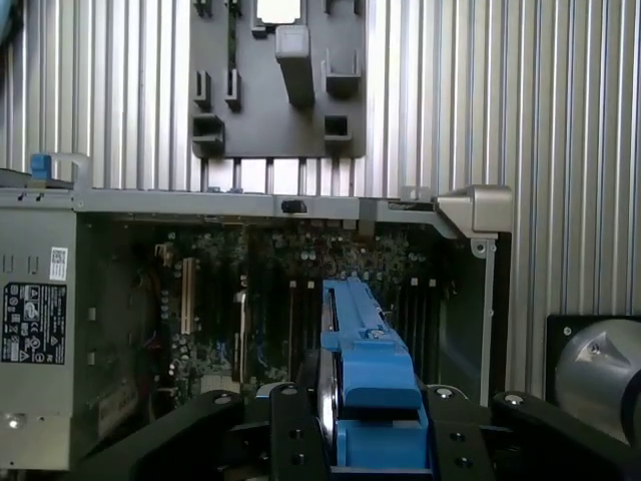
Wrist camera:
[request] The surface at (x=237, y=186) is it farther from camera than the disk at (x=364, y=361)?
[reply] yes
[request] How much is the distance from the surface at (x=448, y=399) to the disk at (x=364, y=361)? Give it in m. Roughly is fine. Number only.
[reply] 0.02
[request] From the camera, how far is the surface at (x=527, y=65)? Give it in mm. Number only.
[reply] 469
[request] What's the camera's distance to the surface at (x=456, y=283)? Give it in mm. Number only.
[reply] 402
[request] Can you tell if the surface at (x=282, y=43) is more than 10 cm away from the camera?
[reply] yes
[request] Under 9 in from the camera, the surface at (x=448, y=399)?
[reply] yes
